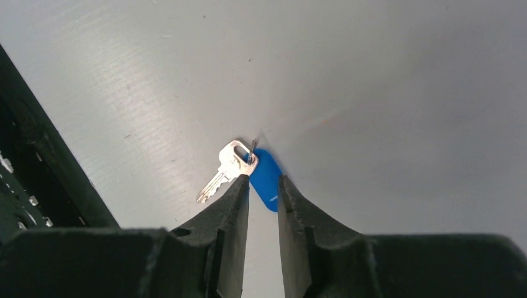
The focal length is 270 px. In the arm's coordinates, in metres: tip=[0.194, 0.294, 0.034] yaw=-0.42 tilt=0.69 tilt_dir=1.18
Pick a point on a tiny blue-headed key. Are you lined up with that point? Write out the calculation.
Tiny blue-headed key: pixel (264, 177)
Where the gripper would land if lowered vertically: (263, 165)
Gap right in the picture ≈ 0.000 m
Gap up in the picture ≈ -0.008 m
Picture right, in the arm's axes = (cos(yaw), sin(yaw)) = (cos(-0.42), sin(-0.42)) = (0.913, -0.408)
Picture up, in the arm's axes = (-sin(yaw), cos(yaw)) = (0.408, 0.913)
Move = gap right × picture right + gap up × picture up = 0.000 × (0.913, -0.408) + (-0.008) × (0.408, 0.913) = (-0.003, -0.007) m
New position = tip + move = (0.194, 0.294) + (-0.003, -0.007) = (0.191, 0.287) m
Distance to move = √((-0.003)² + (-0.007)²) = 0.008 m
Lined up (within 0.02 m)? 0.008 < 0.02, so yes
